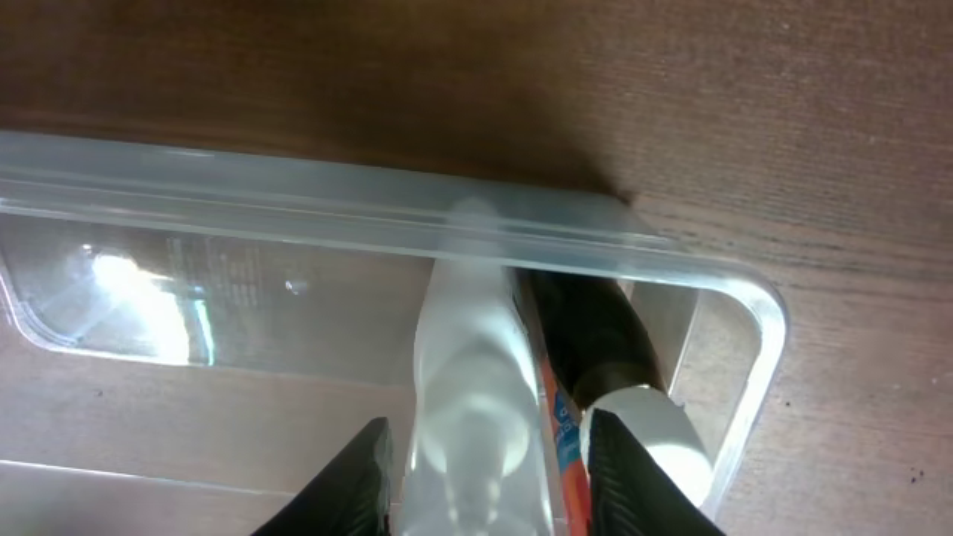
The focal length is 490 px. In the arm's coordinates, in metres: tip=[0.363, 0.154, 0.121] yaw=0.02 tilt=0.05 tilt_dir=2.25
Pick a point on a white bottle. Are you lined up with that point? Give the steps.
White bottle: at (472, 390)
Spot straight below the gripper: (473, 401)
Offset right in the image ≈ 0.000 m
Offset up in the image ≈ 0.001 m
Image right, in the arm's axes = (cos(yaw), sin(yaw)) = (cos(0.02), sin(0.02)) = (1.000, 0.020)
Image up, in the arm's axes = (-sin(yaw), cos(yaw)) = (-0.020, 1.000)
Move = offset right × image right + offset up × image up = 0.000 × (1.000, 0.020) + 0.001 × (-0.020, 1.000) = (0.000, 0.001) m
New position = tip + move = (0.363, 0.154) + (0.000, 0.001) = (0.363, 0.155) m
Distance to move = √(0.000² + 0.001²) = 0.001 m
Lined up (within 0.02 m)? 0.001 < 0.02, so yes
